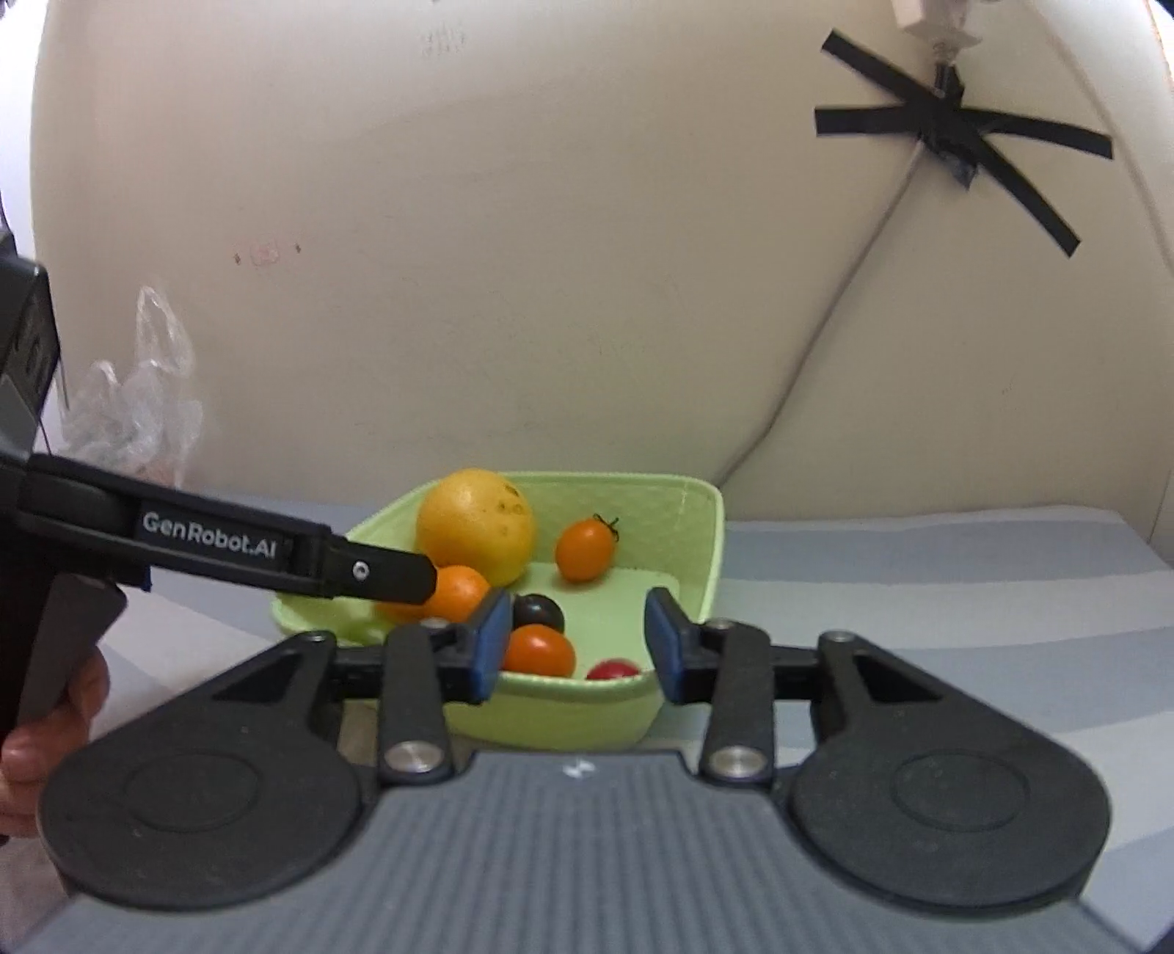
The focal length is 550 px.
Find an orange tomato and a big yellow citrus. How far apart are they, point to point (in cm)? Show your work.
Orange tomato: at (585, 551), depth ~ 28.2 cm
Big yellow citrus: at (475, 521), depth ~ 26.8 cm
Offset across the image ~ 5.7 cm
Depth offset = 28.2 - 26.8 = 1.4 cm
Straight-line distance = sqrt(offset across the image**2 + depth offset**2) = sqrt(5.7**2 + 1.4**2) = 5.9 cm
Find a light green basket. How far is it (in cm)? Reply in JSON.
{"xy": [670, 525], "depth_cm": 28.8}
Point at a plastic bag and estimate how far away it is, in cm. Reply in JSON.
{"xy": [140, 428], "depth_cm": 40.7}
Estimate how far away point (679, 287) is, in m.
0.31
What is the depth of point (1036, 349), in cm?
25.7
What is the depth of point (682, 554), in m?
0.28
